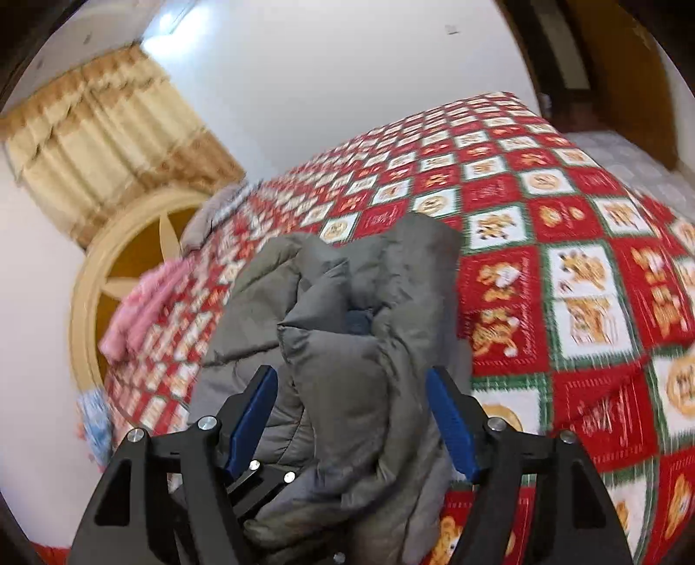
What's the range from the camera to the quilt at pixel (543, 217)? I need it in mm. 262 millimetres.
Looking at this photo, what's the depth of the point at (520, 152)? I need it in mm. 378 millimetres.
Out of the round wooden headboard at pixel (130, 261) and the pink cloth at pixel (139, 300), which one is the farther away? The round wooden headboard.
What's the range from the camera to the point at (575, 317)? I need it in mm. 174 millimetres.
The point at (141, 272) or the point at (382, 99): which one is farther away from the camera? The point at (382, 99).
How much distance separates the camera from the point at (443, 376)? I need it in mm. 105 millimetres.
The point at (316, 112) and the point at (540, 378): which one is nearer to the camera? The point at (540, 378).
